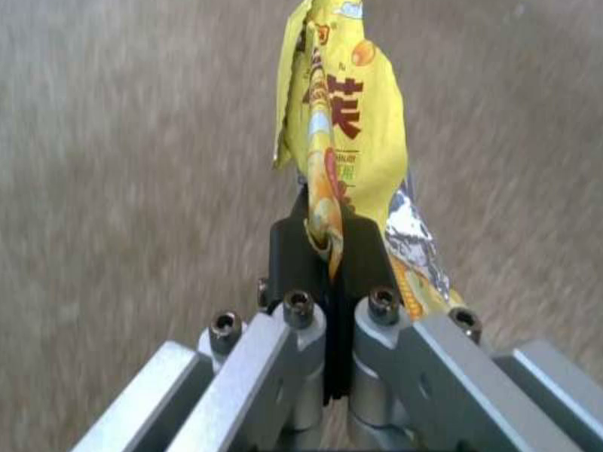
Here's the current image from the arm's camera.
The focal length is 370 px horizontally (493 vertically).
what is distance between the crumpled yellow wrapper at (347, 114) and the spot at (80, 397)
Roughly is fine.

~14cm.

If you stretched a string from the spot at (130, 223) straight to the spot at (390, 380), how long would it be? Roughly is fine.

~15cm.

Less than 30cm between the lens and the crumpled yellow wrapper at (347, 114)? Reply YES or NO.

YES.

